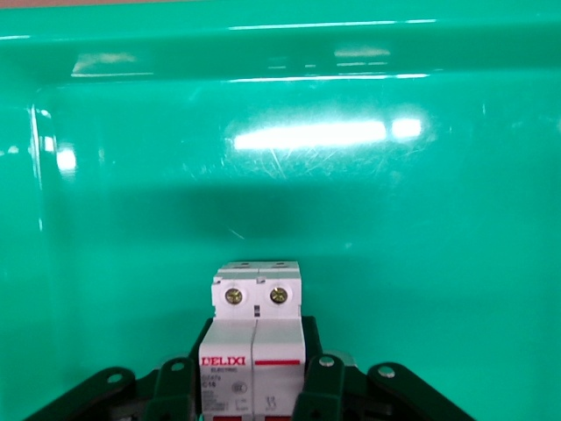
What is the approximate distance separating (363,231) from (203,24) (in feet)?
0.394

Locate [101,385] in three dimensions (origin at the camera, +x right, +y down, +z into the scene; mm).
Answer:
(-56, 54, 104)

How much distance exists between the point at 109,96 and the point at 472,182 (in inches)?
7.43

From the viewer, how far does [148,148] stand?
6.81 inches

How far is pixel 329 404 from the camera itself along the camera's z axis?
0.288 ft

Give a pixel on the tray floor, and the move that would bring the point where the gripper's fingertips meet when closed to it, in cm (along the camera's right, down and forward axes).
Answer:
(394, 218), offset (6.8, -5.6, 1.0)

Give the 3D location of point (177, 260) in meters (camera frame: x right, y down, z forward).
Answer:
(-0.056, 0.026, 0.180)

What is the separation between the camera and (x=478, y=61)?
15.7 cm

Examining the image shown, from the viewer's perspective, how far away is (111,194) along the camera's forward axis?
177 mm

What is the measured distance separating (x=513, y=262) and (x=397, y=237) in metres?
0.062

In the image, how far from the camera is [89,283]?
0.600 ft

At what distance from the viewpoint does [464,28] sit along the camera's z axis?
0.139m

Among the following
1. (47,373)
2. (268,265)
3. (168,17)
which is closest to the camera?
(168,17)

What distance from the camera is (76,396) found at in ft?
0.325

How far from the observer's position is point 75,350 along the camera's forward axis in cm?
18.7

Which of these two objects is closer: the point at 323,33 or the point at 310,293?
the point at 323,33

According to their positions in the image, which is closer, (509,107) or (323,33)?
(323,33)

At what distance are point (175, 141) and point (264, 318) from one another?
0.323ft
